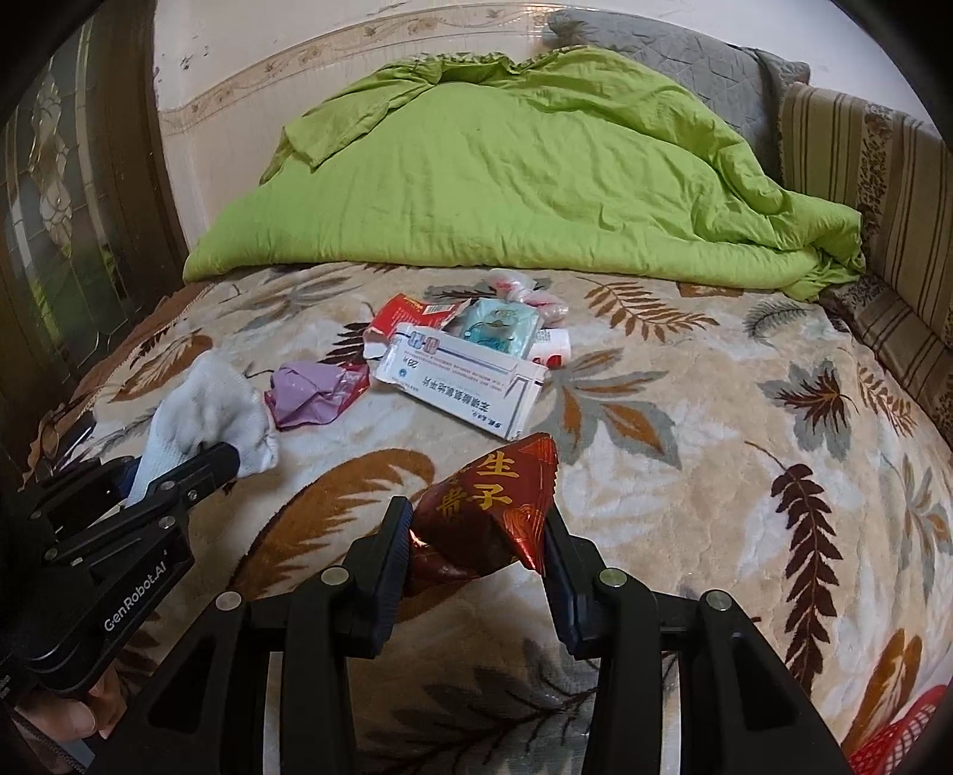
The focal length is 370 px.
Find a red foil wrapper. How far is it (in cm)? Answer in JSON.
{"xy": [481, 520], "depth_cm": 9.5}
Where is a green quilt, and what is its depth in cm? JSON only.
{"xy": [581, 160], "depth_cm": 46.2}
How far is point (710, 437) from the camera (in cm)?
21.9
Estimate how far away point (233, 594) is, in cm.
6.5
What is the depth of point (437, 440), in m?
0.24
